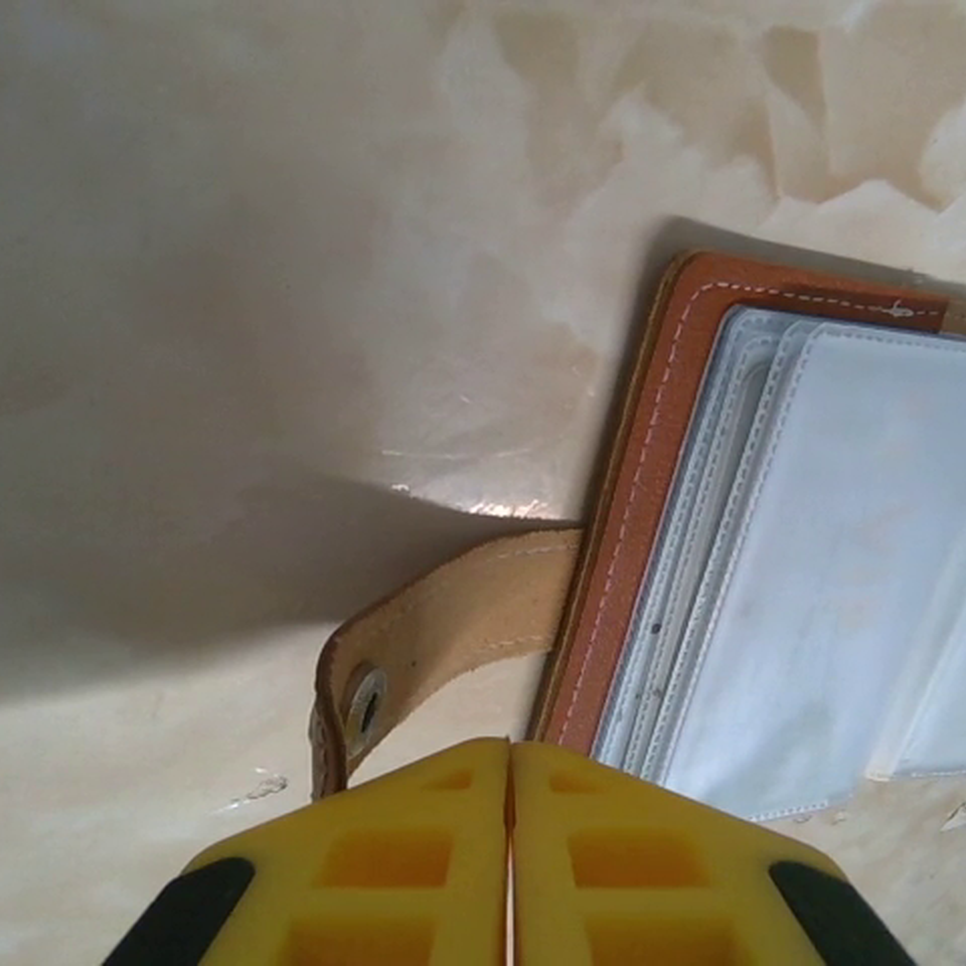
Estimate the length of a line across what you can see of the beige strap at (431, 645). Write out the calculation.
Real span ≈ 4.6 cm
Edge pixels: (310, 728), (578, 546)
Span in the image = √((578 − 310)² + (728 − 546)²) = 324 px
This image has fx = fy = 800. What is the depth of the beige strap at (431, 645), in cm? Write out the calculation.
Depth = focal length × real span / span in the image = 800 × 4.6 / 324 = 11.4 cm
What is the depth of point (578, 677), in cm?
12.5
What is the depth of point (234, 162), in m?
0.08
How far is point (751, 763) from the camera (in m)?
0.14
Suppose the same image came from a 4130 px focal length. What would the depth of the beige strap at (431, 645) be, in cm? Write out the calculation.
Depth = focal length × real span / span in the image = 4130 × 4.6 / 324 = 58.6 cm
